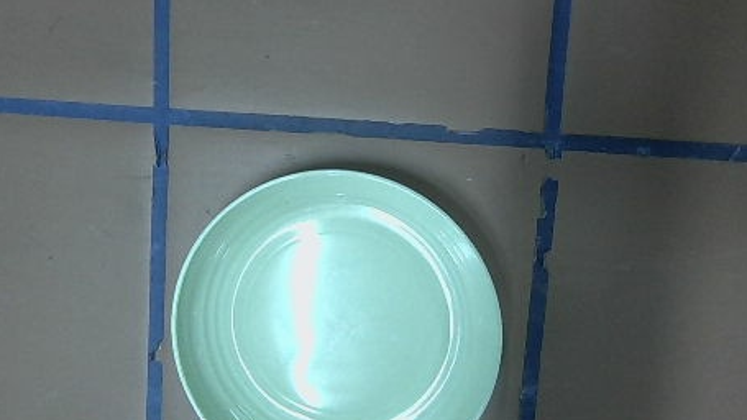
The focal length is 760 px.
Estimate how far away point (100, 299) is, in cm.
50.0
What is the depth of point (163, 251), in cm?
49.1
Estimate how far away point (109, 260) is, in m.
0.49
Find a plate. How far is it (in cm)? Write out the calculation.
Location: (337, 330)
Endpoints: (173, 331), (501, 331)
Apparent size = 501 - 173 = 328 px
True size ≈ 20.4 cm
Depth = focal length × true size / apparent size = 760 × 20.4 / 328 = 47.3 cm
